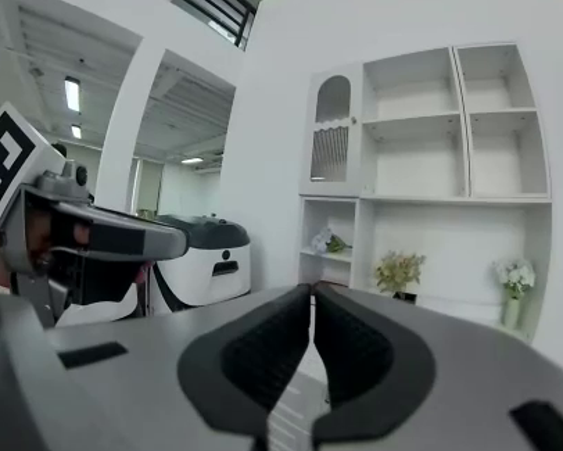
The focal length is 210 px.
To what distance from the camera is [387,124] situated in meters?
0.72

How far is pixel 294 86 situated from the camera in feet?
4.38

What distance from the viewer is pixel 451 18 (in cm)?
57.0

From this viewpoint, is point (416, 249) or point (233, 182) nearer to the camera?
point (416, 249)

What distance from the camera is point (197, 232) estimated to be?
107.9cm

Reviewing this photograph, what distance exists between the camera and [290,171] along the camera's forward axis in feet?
4.43

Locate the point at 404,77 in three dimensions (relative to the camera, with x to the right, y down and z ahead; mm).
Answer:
(596, -719, 753)

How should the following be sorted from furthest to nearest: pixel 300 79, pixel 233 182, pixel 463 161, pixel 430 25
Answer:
pixel 233 182, pixel 300 79, pixel 430 25, pixel 463 161

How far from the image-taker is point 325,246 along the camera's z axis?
0.87m

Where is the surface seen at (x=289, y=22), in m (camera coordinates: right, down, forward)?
(0.002, -1.856, 1.398)

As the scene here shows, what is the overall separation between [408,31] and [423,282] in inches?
55.29

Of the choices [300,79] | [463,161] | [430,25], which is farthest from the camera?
[300,79]

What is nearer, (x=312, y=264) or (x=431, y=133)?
(x=431, y=133)

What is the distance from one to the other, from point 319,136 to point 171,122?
375.1 cm

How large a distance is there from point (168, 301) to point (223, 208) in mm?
998

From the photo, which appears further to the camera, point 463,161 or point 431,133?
point 431,133

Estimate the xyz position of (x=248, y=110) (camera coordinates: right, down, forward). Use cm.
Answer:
(-31.8, -101.1, 169.5)

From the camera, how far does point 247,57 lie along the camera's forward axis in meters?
1.80

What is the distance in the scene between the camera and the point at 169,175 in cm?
630.7

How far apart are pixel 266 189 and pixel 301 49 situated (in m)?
1.16

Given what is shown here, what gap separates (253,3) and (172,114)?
2.15 meters

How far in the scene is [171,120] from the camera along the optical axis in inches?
131.44

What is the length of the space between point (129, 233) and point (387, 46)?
1457 mm
